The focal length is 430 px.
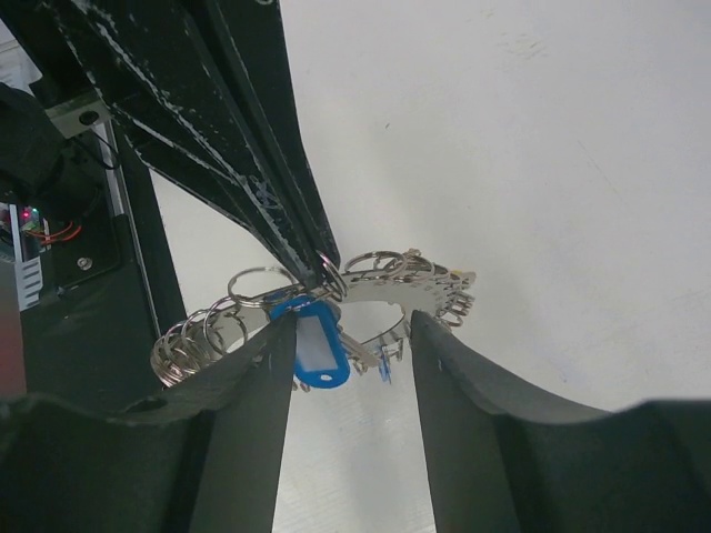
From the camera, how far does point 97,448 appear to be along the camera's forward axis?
0.139ft

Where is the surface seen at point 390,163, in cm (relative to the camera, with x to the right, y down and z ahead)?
(3.6, -11.7, 46.9)

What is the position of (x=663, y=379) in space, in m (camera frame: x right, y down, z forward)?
(0.262, 0.091, 0.366)

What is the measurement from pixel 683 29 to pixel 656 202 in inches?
9.41

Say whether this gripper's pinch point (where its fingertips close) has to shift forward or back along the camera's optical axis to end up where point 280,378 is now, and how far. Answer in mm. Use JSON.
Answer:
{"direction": "back", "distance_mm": 31}

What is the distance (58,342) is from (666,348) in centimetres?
56.8

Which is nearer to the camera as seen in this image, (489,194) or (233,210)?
(233,210)

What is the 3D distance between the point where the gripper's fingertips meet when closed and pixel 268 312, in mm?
30

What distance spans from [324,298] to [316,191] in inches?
1.42

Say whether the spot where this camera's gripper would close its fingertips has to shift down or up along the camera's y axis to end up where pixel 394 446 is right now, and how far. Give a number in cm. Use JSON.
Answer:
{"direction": "down", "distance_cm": 13.1}

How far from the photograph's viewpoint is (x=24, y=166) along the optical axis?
368 millimetres

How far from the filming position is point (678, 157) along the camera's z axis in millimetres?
440

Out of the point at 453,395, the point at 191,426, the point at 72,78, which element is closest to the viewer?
the point at 191,426

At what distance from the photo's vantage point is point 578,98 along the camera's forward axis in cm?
47.7

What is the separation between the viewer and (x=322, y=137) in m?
0.490

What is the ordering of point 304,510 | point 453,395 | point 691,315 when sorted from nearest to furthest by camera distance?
point 453,395
point 304,510
point 691,315

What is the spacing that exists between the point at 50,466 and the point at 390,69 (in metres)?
0.550

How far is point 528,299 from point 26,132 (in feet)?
1.523

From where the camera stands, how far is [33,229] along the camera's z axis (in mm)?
481

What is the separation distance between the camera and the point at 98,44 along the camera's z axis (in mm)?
113

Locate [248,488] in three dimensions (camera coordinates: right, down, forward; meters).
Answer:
(-0.021, 0.043, 0.085)

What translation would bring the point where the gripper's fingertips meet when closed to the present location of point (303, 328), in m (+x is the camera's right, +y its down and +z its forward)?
(-0.017, 0.002, 0.000)

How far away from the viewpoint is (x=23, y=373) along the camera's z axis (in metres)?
0.419

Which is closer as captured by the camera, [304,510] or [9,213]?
[304,510]

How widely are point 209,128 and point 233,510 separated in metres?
0.084

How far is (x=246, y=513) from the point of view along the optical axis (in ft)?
0.279

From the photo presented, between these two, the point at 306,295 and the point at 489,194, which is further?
the point at 489,194
